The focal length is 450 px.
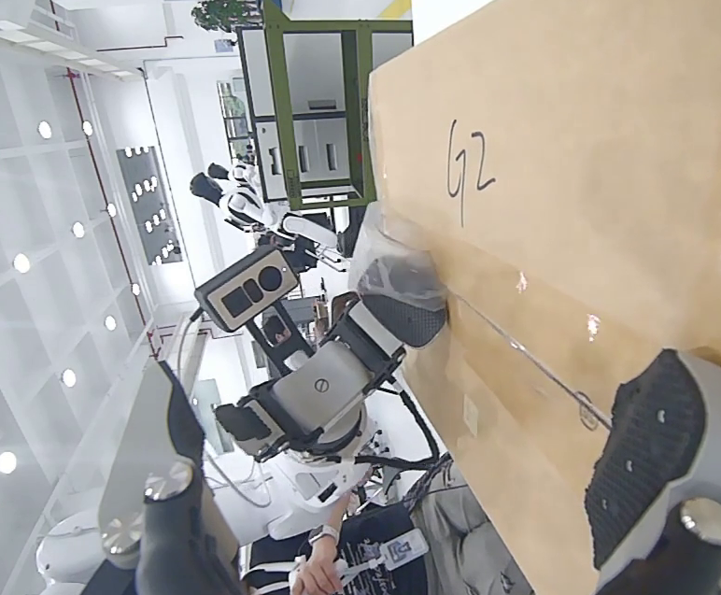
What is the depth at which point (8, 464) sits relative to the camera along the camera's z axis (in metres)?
4.571

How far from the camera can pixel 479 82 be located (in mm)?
162

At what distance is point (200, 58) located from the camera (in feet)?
20.949

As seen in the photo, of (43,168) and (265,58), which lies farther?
(43,168)

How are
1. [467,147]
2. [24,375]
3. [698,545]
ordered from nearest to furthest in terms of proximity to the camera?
[698,545], [467,147], [24,375]

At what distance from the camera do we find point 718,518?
0.192ft

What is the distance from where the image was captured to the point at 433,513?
1.049 m

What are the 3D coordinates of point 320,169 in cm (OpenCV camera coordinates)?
(-18.7, -57.5, 211.8)

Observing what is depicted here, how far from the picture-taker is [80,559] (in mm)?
535

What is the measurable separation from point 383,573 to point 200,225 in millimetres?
6475

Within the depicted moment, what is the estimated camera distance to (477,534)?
3.157 ft

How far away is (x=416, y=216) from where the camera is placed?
0.258 m

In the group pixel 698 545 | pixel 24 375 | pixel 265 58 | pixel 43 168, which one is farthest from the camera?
pixel 43 168

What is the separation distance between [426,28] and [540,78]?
1.848 feet

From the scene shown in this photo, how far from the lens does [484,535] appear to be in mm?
948

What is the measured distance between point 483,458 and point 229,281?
208 mm

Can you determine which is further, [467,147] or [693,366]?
[467,147]

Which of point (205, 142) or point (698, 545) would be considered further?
point (205, 142)

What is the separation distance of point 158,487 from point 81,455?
6.473m

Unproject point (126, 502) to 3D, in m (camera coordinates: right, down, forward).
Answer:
(-0.045, 0.039, 0.084)

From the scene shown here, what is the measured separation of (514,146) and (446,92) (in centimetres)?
6.3

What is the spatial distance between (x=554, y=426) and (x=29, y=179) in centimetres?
697.7

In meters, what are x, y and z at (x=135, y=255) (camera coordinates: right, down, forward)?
(-3.309, -0.596, 6.962)
